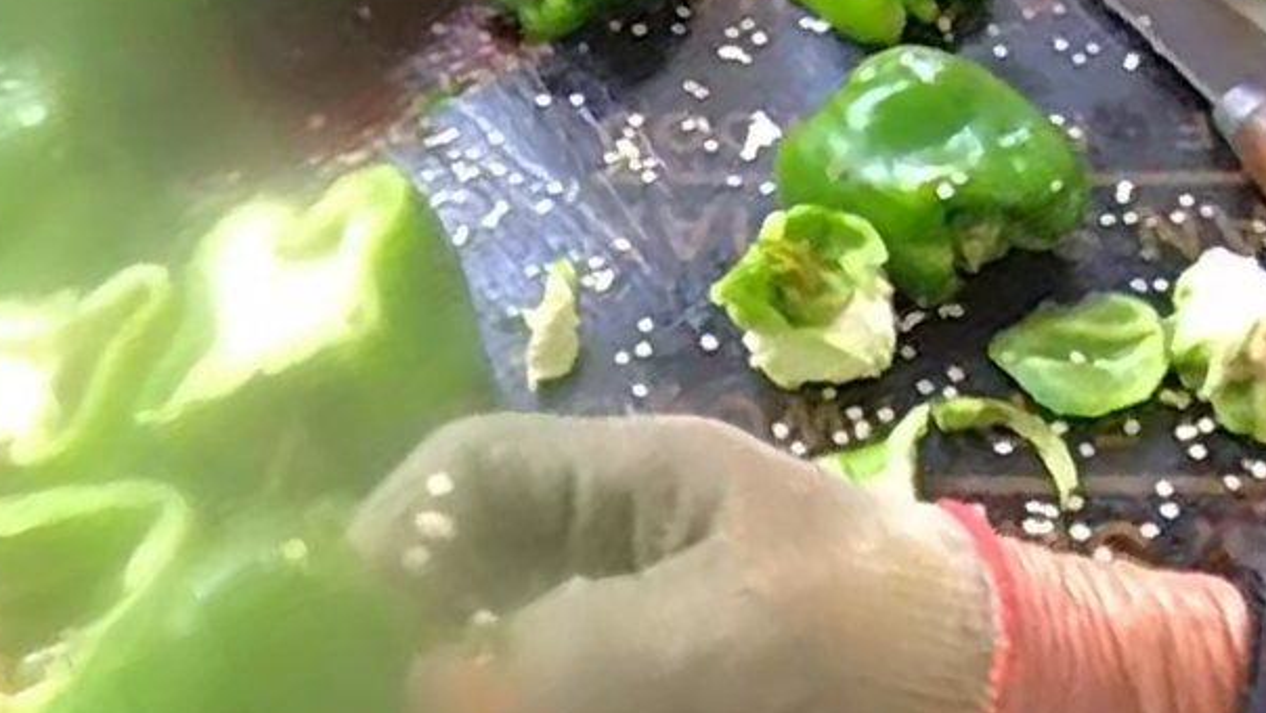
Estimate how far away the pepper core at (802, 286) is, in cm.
46.0
